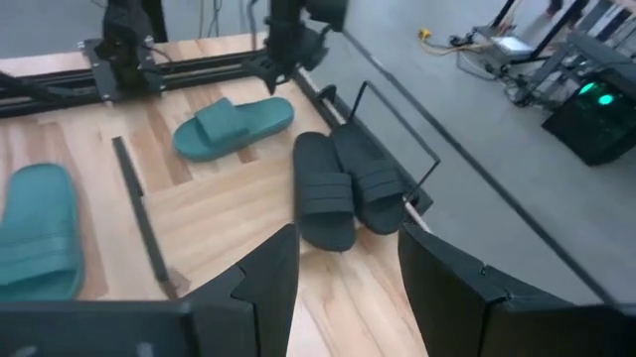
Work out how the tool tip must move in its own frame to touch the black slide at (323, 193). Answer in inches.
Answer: 0.2 in left, 5.7 in down, 14.7 in forward
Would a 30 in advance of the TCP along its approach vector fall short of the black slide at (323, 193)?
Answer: no
